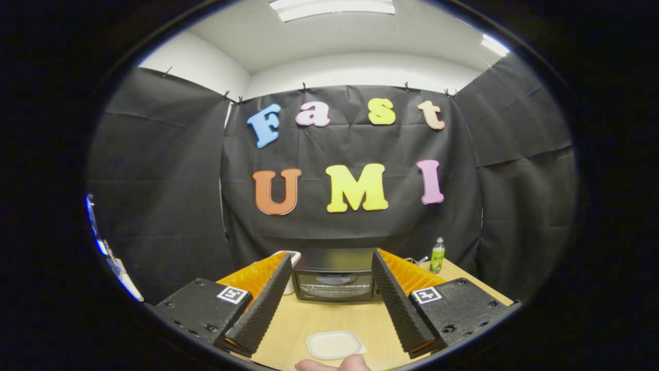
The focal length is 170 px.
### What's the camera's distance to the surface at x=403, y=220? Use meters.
0.84 m

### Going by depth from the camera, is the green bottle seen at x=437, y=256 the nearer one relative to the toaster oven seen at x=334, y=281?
Nope

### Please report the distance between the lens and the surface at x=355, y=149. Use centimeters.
97 cm

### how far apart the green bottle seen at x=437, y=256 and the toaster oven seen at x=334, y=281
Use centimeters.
45 cm

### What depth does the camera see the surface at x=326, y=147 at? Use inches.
39 in

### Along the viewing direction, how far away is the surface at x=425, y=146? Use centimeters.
91 cm

